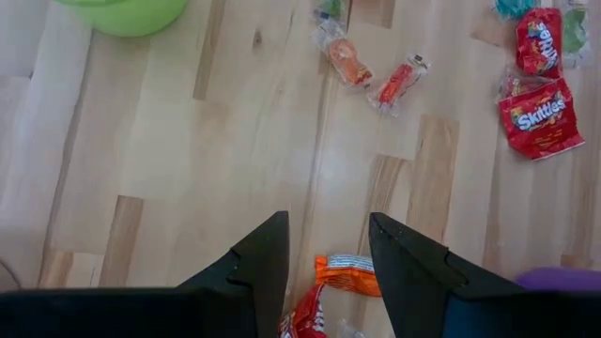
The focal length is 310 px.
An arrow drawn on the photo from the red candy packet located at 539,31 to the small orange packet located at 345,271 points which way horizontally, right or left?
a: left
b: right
a: left
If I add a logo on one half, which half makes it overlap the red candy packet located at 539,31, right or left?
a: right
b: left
a: right
